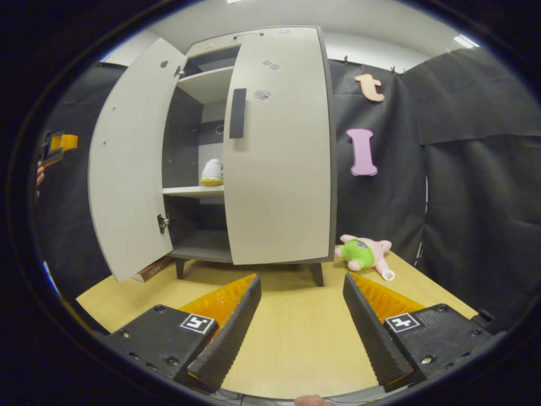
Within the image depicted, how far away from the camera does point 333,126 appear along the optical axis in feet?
1.304

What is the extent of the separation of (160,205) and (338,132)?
0.895 metres

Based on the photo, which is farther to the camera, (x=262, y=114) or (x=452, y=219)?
(x=452, y=219)

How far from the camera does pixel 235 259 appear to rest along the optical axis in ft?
1.455

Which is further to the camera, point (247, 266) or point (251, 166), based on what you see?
point (247, 266)

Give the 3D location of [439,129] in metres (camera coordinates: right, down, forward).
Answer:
(0.937, -0.502, 0.605)

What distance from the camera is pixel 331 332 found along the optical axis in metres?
0.280

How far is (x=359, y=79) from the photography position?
0.811 metres

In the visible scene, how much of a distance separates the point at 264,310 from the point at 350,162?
861mm

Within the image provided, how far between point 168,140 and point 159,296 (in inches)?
21.55

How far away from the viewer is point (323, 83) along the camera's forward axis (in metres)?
0.372

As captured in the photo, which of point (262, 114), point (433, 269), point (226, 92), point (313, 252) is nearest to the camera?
point (262, 114)

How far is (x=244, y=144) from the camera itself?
40.1 cm

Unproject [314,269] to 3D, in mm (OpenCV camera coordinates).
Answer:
(129, 228, 501)

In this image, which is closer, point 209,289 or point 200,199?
point 209,289

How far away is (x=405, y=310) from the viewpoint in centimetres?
6.6

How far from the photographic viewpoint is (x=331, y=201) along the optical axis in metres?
0.432

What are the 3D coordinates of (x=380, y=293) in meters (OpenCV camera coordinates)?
(0.072, 0.070, 0.091)

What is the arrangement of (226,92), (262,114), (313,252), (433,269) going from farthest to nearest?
(433,269)
(226,92)
(313,252)
(262,114)

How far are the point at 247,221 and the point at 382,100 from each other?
1.147 meters

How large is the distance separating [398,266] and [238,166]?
0.699 metres

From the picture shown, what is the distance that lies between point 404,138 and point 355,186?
1.650 feet

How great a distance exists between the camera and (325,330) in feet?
0.955
